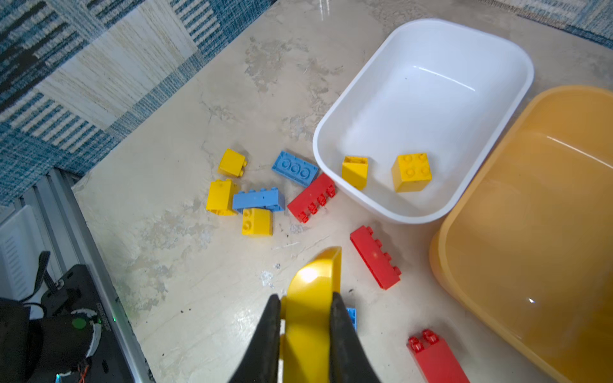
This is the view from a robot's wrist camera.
Would turning the camera right reduce the error in centring the yellow-orange plastic tub seen at [522, 246]? yes
Dragging the shallow white plastic tub seen at [437, 91] to the right in the image: away from the centre or toward the centre? away from the centre
To group a napkin with the yellow-orange plastic tub seen at [522, 246], which side of the photo, right or left, should it be placed on? right
If this photo were printed on thin paper and viewed from the back against a light, which side would the shallow white plastic tub seen at [437, 91] be on, left or right? left
